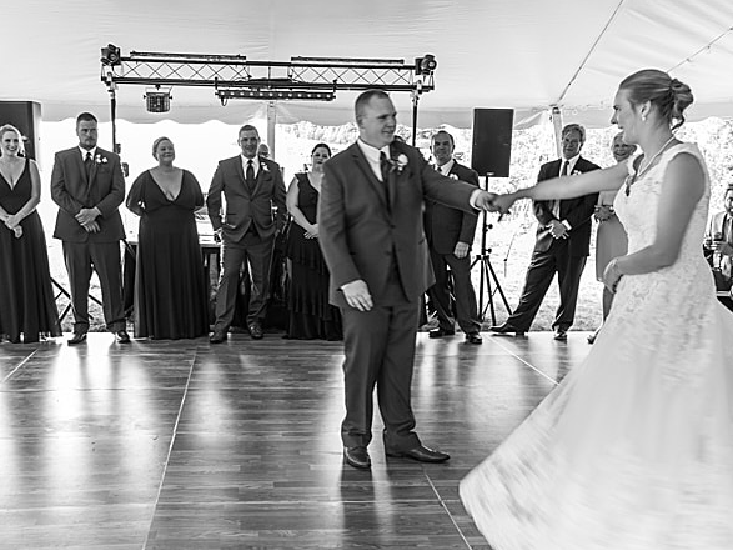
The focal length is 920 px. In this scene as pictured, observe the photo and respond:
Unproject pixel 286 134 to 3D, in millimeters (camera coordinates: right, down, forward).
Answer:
(-1792, -3113, 20612)

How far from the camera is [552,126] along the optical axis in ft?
39.4

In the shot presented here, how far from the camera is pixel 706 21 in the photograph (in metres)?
9.00

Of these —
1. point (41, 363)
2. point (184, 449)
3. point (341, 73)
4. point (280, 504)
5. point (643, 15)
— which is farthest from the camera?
point (341, 73)

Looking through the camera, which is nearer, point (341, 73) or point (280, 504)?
point (280, 504)

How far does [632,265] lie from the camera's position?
289cm

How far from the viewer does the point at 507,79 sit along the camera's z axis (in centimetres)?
1093

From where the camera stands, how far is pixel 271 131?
37.1 feet

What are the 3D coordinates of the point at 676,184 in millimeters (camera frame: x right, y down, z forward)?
(891, -259, 2769)

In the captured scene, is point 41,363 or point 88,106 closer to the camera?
point 41,363

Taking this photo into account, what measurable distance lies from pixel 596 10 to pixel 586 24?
34 centimetres

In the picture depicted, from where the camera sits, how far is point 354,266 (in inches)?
145

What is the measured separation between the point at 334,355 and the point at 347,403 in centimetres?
298

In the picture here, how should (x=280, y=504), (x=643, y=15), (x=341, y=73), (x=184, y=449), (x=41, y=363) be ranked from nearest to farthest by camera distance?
(x=280, y=504) → (x=184, y=449) → (x=41, y=363) → (x=643, y=15) → (x=341, y=73)

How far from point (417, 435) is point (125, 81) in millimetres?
6817

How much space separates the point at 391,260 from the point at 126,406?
205cm

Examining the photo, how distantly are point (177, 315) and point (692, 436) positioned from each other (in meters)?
5.42

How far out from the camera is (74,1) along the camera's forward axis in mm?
8513

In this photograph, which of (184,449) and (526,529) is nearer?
(526,529)

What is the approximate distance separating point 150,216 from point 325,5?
9.15 ft

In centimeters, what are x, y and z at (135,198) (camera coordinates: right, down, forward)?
(-188, -62, 742)

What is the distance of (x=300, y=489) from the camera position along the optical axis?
360cm

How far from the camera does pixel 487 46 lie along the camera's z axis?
995 centimetres
